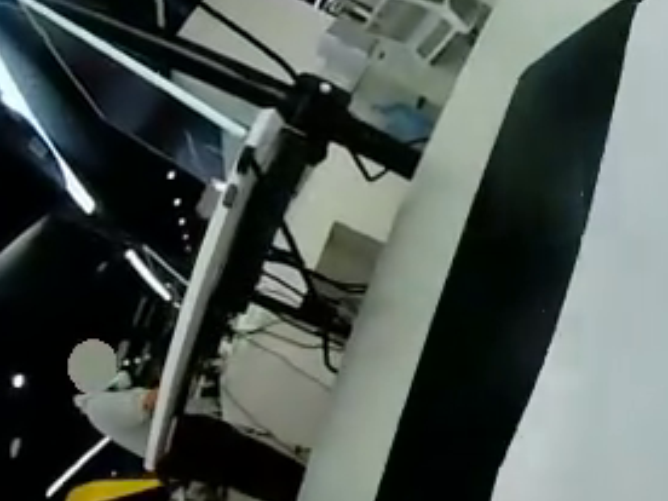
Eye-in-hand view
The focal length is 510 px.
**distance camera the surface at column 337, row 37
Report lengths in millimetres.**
That's 3492mm.

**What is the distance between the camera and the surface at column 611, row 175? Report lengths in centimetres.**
15.2cm, roughly.

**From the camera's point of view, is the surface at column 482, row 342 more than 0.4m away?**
no

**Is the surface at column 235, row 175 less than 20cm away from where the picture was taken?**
no

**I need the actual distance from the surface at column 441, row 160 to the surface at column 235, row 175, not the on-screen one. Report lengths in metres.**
Roughly 0.153m.

